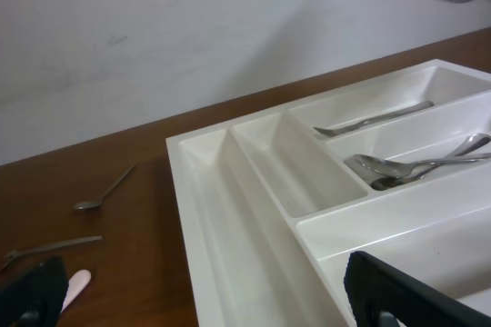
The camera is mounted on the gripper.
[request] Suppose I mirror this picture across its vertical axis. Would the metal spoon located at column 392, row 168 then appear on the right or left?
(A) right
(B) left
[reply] (B)
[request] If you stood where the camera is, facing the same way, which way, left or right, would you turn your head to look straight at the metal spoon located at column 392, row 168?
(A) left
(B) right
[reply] (B)
